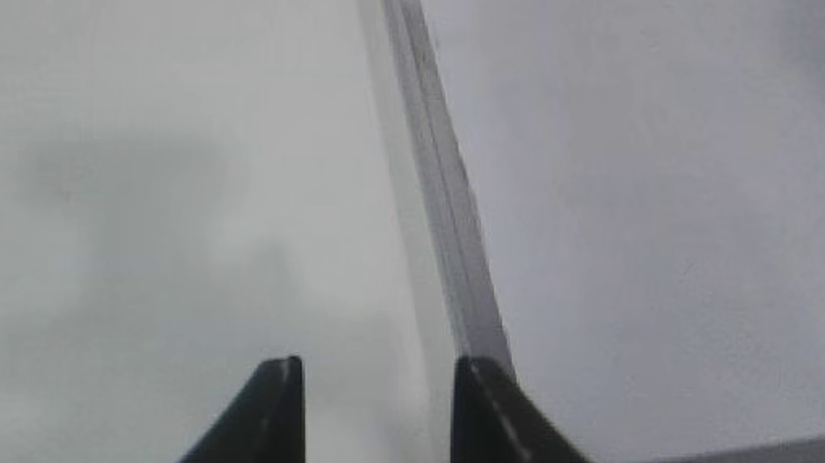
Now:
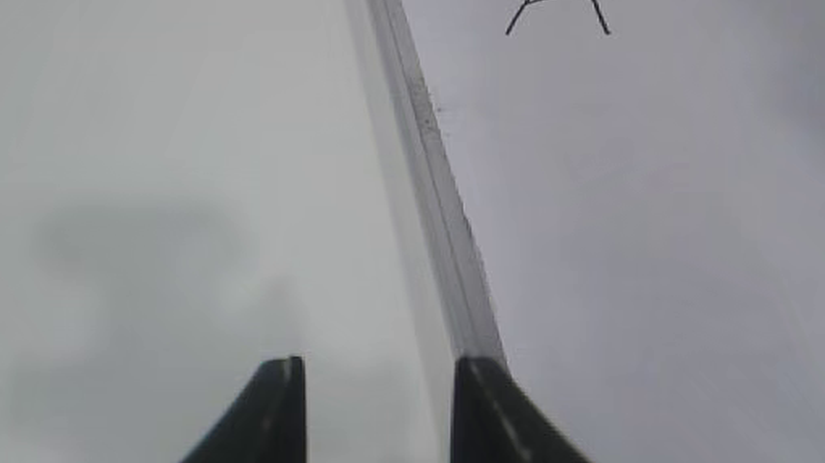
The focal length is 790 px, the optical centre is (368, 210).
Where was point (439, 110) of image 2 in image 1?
[437, 47]
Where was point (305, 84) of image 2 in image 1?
[298, 16]
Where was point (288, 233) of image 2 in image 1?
[280, 175]
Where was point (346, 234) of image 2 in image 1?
[340, 178]
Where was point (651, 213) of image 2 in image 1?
[648, 161]
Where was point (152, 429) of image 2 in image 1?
[146, 375]
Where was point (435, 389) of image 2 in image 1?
[427, 338]
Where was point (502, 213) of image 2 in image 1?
[499, 159]
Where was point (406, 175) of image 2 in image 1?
[401, 116]
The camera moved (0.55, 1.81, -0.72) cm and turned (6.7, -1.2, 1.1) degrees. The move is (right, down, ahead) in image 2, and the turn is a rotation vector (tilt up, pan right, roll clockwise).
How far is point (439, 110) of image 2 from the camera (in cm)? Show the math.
Same point in image 1: (437, 47)
Lens distortion: small
Corrected for the turn = (437, 47) rotated by (-6.7, 1.2, -1.1) degrees = (450, 140)
Disparity in y = 140 − 110 = 30 px
Pixels from centre = 140 − 210 = -70 px
Depth = (focal length × move down − pixels from centre × move ahead) ÷ disparity = (790 × 1.81 − (-70) × (-0.72)) ÷ 30 = (1429.9 − 50.4) ÷ 30 = 1379.5 ÷ 30 = 46.0 cm
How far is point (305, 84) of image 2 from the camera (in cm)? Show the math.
Same point in image 1: (298, 16)
Lens distortion: small
Corrected for the turn = (298, 16) rotated by (-6.7, 1.2, -1.1) degrees = (313, 113)
Disparity in y = 113 − 84 = 29 px
Pixels from centre = 113 − 210 = -97 px
Depth = (focal length × move down − pixels from centre × move ahead) ÷ disparity = (790 × 1.81 − (-97) × (-0.72)) ÷ 29 = (1429.9 − 69.84) ÷ 29 = 1360.06 ÷ 29 = 46.9 cm
